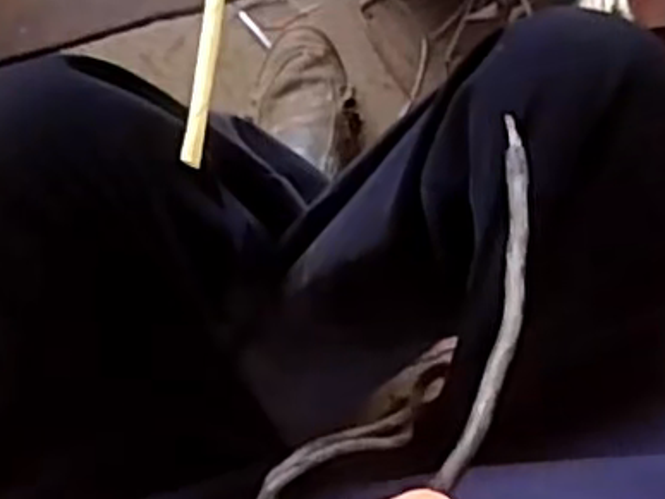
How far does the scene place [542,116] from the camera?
505 millimetres

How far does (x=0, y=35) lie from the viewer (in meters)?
0.310

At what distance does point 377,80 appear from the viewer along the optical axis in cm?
98.8

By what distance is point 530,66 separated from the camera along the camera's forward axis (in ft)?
1.708

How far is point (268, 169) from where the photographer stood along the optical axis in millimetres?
720

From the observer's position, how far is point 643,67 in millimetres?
511

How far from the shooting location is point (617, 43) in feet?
1.698

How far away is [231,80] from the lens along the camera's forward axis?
3.207ft

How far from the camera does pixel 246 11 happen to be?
3.185 feet
